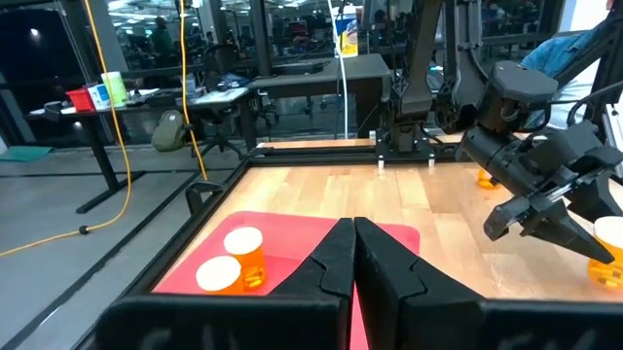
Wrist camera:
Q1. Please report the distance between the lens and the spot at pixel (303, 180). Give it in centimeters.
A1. The camera is 66.6 cm from the spot at pixel (303, 180).

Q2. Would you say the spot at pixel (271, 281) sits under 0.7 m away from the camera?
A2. yes

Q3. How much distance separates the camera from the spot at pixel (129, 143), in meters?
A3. It's 3.346 m away.

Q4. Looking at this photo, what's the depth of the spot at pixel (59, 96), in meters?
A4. Around 3.388 m.

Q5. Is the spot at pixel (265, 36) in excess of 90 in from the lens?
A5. no

